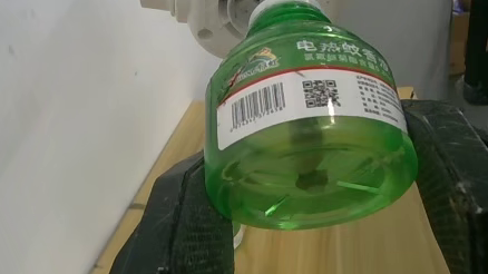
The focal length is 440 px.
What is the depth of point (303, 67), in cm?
7.8
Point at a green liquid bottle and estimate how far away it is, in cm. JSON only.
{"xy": [310, 148], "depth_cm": 7.2}
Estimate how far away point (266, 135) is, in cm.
7.4
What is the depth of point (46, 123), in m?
0.344
